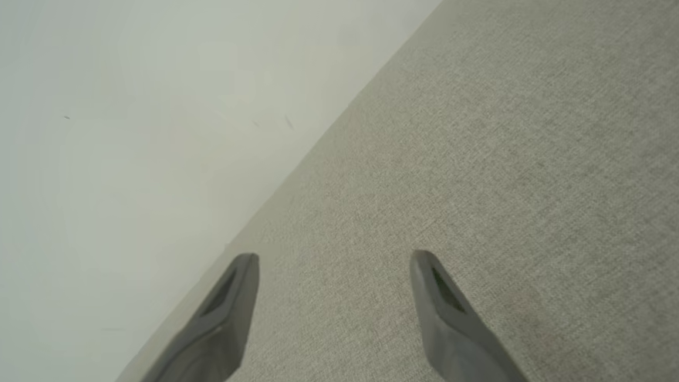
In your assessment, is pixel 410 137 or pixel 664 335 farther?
pixel 410 137

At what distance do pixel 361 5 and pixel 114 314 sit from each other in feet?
2.31

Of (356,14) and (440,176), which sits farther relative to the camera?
(356,14)

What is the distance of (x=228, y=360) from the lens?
0.09 metres

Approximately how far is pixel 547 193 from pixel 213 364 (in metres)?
0.14

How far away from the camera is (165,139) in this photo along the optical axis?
580 mm

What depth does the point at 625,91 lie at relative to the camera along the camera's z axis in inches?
6.25

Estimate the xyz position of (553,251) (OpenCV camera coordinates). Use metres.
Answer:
(0.083, 0.023, 0.143)

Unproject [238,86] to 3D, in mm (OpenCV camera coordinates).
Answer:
(-139, -142, 556)

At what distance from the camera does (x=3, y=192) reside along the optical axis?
0.59 m

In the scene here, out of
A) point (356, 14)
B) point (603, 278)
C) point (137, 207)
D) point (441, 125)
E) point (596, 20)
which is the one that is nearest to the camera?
point (603, 278)

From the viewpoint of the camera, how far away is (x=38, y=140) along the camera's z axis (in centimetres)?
56.1

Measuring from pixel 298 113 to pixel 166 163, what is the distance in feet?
0.71

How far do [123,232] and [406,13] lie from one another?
0.56 m

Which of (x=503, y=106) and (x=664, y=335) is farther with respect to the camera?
(x=503, y=106)

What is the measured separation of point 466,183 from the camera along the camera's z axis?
195mm

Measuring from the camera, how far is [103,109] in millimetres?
553

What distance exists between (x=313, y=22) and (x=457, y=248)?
435mm

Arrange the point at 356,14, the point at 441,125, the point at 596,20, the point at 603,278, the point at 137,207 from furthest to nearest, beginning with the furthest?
the point at 137,207 → the point at 356,14 → the point at 441,125 → the point at 596,20 → the point at 603,278

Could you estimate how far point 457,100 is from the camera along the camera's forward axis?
24.1 cm

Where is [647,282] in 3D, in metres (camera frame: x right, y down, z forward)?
(0.100, 0.029, 0.115)

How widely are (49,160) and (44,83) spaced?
0.12 meters

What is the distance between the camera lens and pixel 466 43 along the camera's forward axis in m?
0.28
